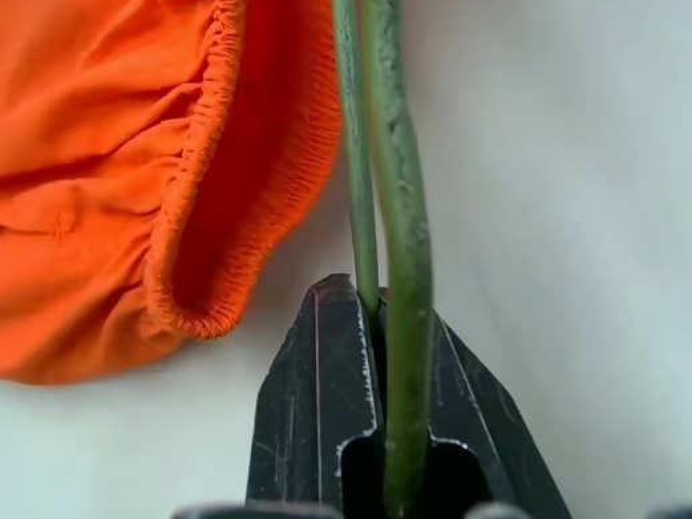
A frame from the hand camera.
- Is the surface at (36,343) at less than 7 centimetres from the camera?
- No.
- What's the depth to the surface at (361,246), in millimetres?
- The camera is 84 millimetres from the surface at (361,246).
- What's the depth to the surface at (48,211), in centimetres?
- The camera is 16.1 centimetres from the surface at (48,211).
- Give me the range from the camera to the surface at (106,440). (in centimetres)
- 16.5 centimetres, roughly.
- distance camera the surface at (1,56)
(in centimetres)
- 18.5 centimetres or so.
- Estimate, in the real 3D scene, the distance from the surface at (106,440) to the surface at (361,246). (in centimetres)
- Just about 12.9 centimetres.
